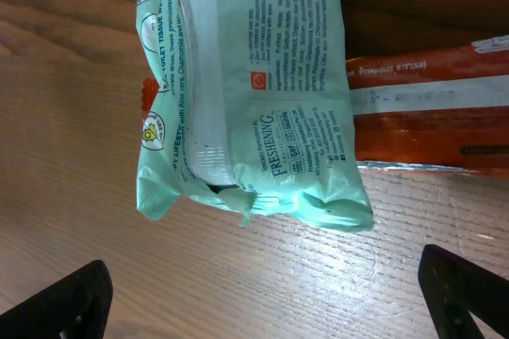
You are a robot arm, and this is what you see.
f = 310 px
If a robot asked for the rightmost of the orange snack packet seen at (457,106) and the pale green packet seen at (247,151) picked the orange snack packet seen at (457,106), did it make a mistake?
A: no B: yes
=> A
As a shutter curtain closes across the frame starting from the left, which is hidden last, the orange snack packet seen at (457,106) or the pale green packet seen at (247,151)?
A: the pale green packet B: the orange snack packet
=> B
